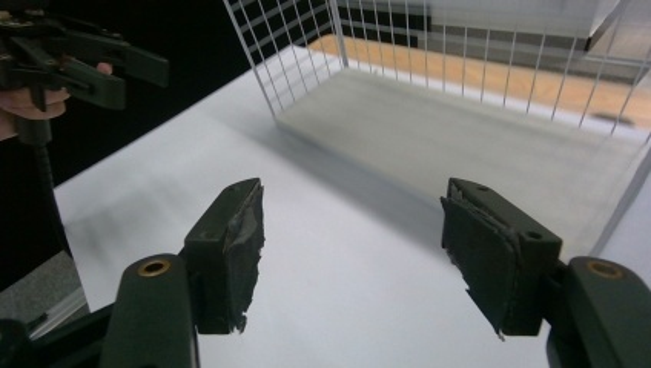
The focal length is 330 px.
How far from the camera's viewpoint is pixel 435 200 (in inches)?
12.28

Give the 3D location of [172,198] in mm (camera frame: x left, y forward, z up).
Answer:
(197, 432, -18)

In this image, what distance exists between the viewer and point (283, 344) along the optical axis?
26.7 centimetres

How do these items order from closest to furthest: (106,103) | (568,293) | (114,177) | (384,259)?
(568,293) → (106,103) → (384,259) → (114,177)

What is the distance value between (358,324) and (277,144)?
268mm

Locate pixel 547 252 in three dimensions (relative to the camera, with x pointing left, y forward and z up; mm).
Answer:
(-46, 68, -14)

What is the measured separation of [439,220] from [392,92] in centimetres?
20.7

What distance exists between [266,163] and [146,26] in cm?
88.0

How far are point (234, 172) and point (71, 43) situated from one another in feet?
0.699

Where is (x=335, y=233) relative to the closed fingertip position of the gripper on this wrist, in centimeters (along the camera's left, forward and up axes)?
(-0.2, 21.6, -4.0)

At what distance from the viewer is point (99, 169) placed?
0.528 meters

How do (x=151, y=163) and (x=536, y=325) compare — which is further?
(x=151, y=163)

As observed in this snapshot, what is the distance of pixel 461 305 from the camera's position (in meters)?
0.251

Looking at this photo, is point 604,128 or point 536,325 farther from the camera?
point 604,128

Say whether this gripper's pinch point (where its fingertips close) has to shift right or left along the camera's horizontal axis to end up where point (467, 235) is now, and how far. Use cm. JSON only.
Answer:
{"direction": "right", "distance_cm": 2.9}

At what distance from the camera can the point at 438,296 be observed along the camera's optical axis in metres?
0.261

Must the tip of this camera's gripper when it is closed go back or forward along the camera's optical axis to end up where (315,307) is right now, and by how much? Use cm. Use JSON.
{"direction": "forward", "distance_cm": 16.9}

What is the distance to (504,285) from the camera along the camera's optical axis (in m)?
0.073

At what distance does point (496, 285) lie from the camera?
7.6 cm

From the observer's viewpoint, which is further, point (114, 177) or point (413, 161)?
point (114, 177)

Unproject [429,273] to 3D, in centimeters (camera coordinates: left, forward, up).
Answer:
(-8.7, 27.5, -7.4)

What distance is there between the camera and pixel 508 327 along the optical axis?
2.88 inches

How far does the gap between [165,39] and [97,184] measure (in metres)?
0.743

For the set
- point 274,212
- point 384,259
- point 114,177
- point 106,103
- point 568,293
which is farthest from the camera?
point 114,177

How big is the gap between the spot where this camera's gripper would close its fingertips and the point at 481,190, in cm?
4.1

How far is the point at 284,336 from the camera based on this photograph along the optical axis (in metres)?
0.270

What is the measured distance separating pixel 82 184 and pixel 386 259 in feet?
1.586
